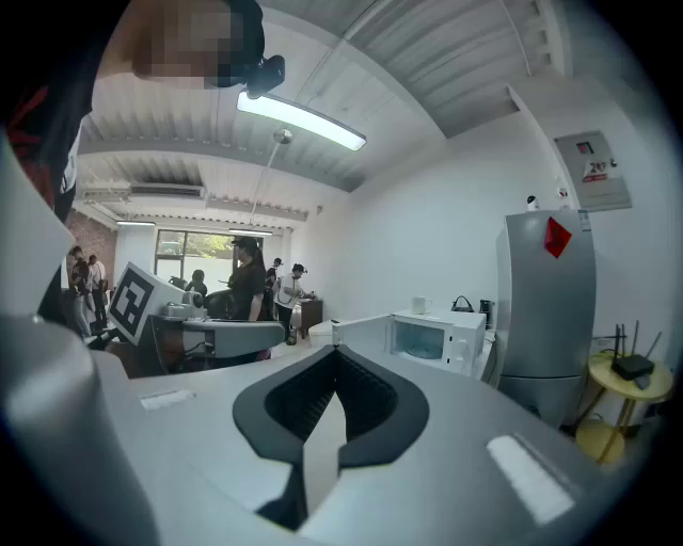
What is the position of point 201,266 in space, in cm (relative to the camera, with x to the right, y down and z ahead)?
(-383.4, -5.6, 354.8)

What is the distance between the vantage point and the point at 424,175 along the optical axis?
60.84 inches

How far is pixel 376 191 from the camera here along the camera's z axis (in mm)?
2145

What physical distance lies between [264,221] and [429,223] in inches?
161.83

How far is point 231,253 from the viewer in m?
4.024

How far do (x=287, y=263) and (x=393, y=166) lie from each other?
12.744 ft

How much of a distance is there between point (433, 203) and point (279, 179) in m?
2.366

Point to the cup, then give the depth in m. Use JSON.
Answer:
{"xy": [419, 305], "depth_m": 0.797}

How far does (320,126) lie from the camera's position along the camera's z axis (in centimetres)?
108.3

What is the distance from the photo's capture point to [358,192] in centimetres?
245.6

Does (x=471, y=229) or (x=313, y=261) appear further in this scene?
(x=313, y=261)

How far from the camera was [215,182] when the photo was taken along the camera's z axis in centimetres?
219.7

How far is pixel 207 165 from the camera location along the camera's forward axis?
175.2cm

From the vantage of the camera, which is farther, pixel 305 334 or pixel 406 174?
pixel 305 334

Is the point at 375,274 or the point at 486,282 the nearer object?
the point at 486,282

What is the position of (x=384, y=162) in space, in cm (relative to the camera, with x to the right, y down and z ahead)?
(60.0, -150.3, 201.3)

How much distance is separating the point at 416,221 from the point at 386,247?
492mm

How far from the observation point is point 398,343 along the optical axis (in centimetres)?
81.0
